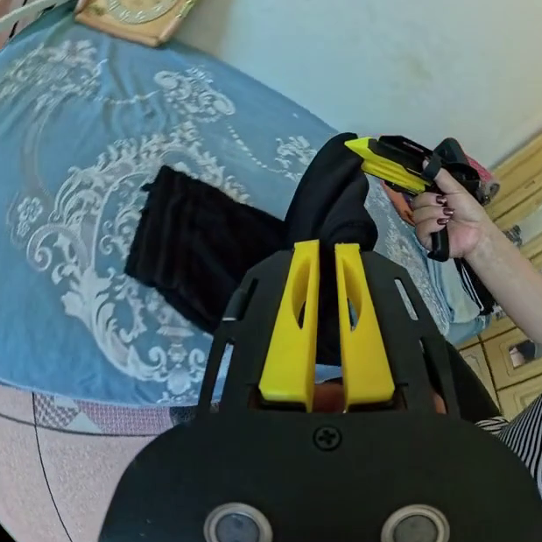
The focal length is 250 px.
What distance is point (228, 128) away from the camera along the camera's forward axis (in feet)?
2.452

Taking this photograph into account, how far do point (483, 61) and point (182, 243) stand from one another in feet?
6.271

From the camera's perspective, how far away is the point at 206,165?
61.5 cm

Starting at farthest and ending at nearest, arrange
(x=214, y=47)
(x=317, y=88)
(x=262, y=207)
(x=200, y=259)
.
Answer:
1. (x=317, y=88)
2. (x=214, y=47)
3. (x=262, y=207)
4. (x=200, y=259)

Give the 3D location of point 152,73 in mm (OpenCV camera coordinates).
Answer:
(-456, -652, 647)

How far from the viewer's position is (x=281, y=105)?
41.14 inches

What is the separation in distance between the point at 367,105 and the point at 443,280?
112.2cm

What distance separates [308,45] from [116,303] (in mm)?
1333

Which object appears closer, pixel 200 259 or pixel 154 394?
pixel 154 394

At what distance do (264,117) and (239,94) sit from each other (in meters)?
0.165

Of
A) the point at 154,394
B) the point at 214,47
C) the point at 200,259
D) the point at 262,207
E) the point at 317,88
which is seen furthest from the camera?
the point at 317,88

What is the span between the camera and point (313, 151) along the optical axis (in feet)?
3.269

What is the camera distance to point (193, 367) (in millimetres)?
383

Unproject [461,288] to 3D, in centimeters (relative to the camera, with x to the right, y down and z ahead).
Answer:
(108.2, 12.1, 113.2)

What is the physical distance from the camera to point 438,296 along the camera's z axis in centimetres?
100.9

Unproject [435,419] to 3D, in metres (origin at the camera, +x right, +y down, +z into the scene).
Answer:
(0.038, 0.038, 0.045)

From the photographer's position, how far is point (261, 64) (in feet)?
3.244

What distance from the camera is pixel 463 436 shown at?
0.039 m

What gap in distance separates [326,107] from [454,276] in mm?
1257

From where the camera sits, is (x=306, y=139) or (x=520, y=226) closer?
(x=306, y=139)

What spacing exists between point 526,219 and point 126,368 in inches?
102.95

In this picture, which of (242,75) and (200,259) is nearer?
(200,259)

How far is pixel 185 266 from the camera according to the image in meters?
0.427
